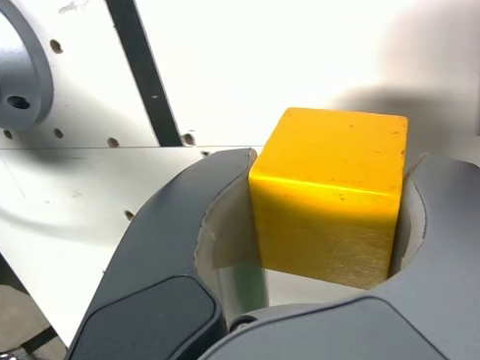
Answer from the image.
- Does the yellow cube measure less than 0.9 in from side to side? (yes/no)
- No.
